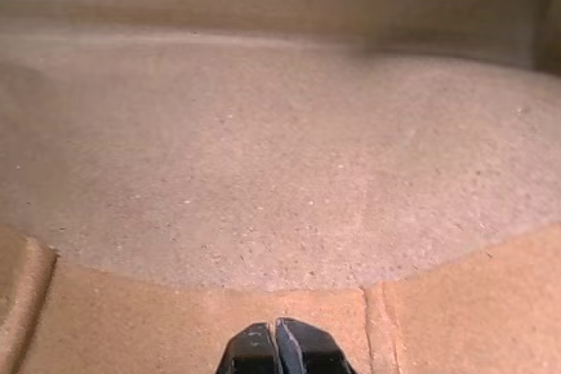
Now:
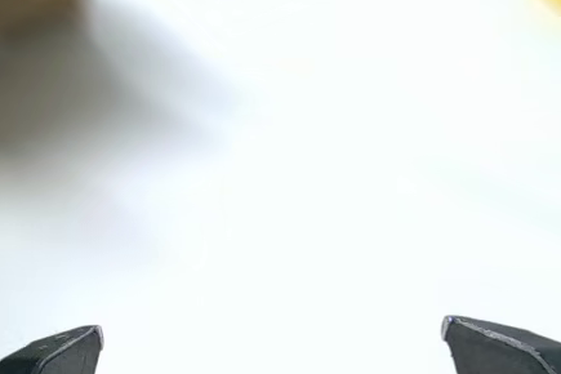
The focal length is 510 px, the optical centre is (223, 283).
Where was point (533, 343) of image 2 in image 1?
on the gripper
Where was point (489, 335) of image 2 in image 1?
on the gripper
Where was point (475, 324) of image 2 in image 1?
on the gripper
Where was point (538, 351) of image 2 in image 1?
on the gripper
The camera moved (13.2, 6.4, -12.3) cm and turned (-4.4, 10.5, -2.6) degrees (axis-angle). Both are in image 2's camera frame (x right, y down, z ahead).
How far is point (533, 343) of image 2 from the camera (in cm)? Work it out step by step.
Match in image 1: it moves with the camera, so can't triangulate
Estimated depth ≈ 7.6 cm
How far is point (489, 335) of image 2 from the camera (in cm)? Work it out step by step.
Match in image 1: it moves with the camera, so can't triangulate
Estimated depth ≈ 8.6 cm
